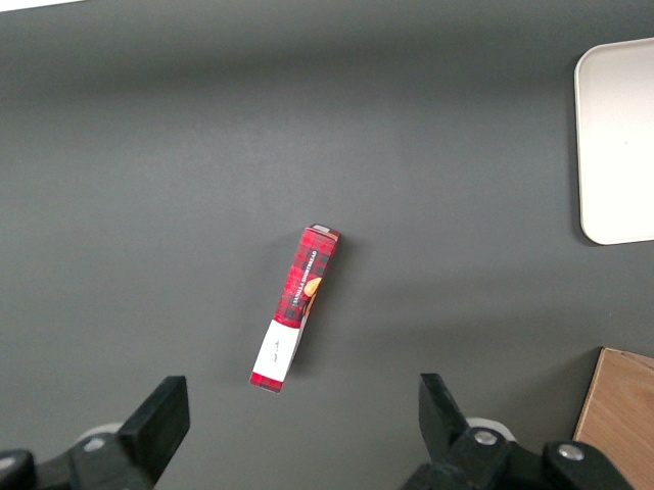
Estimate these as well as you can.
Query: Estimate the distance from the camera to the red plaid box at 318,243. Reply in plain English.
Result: The depth is 0.480 meters.
